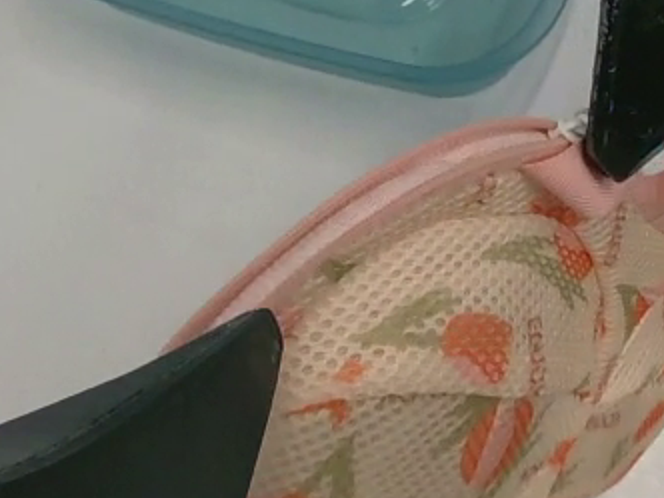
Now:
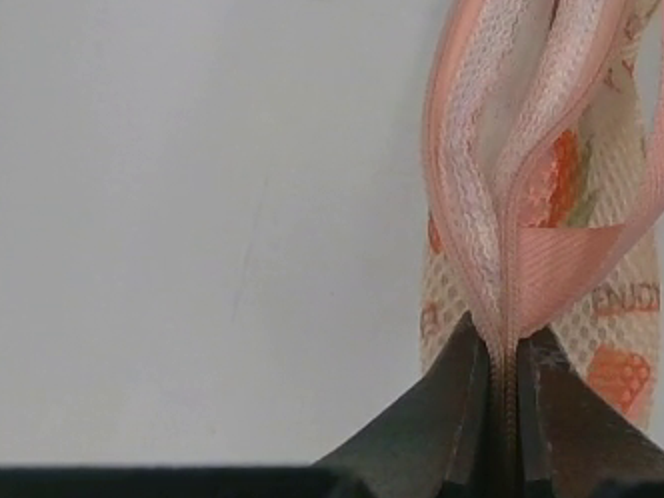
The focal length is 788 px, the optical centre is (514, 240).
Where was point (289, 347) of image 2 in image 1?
out of view
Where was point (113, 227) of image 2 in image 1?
out of view
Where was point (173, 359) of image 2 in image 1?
out of view
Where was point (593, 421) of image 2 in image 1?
on the gripper
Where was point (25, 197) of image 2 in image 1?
out of view
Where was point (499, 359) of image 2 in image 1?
on the gripper
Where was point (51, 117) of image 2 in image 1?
out of view
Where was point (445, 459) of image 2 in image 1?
on the gripper
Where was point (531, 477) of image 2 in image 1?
on the gripper
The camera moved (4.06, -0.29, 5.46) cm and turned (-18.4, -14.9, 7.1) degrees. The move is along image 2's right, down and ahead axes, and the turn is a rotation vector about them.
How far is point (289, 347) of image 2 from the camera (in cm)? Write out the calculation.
Match in image 1: out of view, so can't triangulate
Depth by eye ≈ 43.4 cm
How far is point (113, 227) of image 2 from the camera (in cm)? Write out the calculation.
Match in image 1: out of view, so can't triangulate
Depth by eye ≈ 46.8 cm
